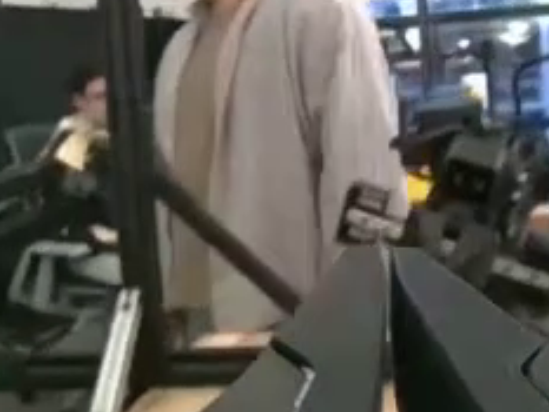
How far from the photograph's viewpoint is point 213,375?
82.5 centimetres

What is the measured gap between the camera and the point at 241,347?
868mm

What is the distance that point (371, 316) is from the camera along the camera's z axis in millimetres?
82

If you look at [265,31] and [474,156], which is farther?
[265,31]

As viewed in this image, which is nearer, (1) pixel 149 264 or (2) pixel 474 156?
(2) pixel 474 156

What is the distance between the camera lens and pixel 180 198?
80.2cm

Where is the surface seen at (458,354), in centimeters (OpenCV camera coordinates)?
(1.8, 1.4, 7.4)

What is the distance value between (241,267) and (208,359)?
0.13 m

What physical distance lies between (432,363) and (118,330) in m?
0.74

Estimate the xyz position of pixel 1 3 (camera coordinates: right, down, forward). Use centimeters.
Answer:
(-126.5, -94.7, 360.3)

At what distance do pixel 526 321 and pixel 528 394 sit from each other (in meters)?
0.59

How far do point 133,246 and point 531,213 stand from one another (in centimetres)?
40.5

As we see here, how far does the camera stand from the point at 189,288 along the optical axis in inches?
34.92

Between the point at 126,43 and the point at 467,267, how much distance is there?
404mm

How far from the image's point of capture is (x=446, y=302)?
85 millimetres

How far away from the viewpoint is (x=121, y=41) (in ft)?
2.52

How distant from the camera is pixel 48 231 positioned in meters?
0.92

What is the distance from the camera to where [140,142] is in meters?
0.79

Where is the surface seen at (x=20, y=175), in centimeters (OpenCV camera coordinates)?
(-29.1, -3.7, 90.6)

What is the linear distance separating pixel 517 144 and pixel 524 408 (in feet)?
1.99
